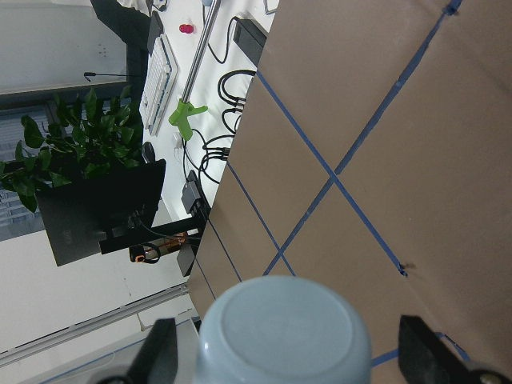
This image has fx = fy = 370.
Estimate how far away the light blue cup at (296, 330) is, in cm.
12.3
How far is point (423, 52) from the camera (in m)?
0.379
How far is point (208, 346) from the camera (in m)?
0.119
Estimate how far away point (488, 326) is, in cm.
39.4
